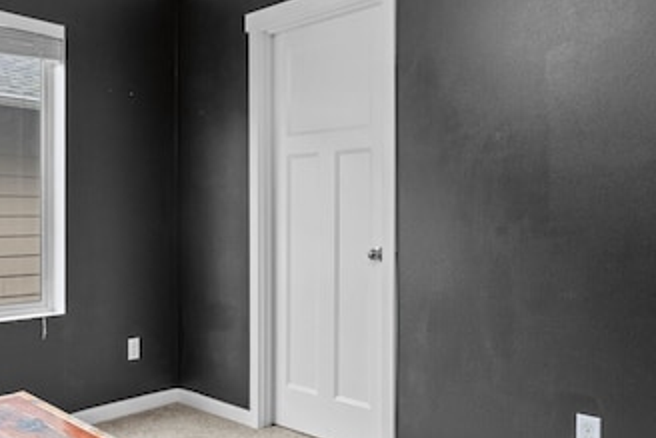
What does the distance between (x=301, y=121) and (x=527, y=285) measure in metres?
1.44

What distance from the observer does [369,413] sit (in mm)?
3200

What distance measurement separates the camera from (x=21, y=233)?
3.25 meters

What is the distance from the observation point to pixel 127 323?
364 centimetres

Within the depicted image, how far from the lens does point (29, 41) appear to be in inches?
124

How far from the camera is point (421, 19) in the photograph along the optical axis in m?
2.92

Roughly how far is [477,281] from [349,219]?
0.77 m

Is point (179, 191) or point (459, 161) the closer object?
point (459, 161)

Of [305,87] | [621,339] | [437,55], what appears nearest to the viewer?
[621,339]

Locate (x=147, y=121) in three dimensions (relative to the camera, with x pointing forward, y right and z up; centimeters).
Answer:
(376, -108, 58)

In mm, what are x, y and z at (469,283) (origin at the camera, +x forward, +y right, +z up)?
(2784, 557, -260)

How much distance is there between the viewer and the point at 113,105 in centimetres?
357

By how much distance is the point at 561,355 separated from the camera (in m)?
2.56

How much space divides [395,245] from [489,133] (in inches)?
24.5

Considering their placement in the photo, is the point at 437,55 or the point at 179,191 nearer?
the point at 437,55

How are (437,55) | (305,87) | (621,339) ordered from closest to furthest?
(621,339) < (437,55) < (305,87)

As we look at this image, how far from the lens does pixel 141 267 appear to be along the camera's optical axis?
374 cm

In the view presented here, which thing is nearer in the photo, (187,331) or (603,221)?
(603,221)

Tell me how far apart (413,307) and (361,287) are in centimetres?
38

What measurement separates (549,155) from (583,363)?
76cm

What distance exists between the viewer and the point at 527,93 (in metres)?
2.64

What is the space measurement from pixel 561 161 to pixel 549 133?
0.38 ft

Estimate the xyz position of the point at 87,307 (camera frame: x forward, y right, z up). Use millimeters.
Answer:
(3436, -1328, -486)
